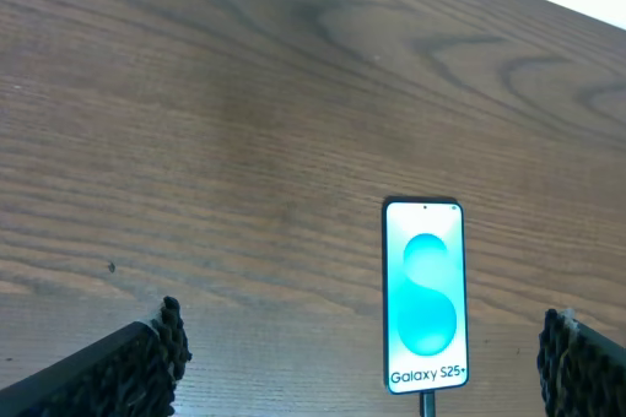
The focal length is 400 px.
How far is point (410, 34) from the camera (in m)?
0.375
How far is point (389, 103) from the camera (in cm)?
35.8
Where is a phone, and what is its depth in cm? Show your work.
Location: (425, 292)
Edges: (421, 198), (427, 389)
Size in pixels = sqrt((427 - 421)**2 + (389 - 198)**2) = 191 px
Physical size ~ 15.8 cm
Depth = focal length * physical size / size in pixels = 400 * 15.8 / 191 = 33.1 cm
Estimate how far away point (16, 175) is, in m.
0.260
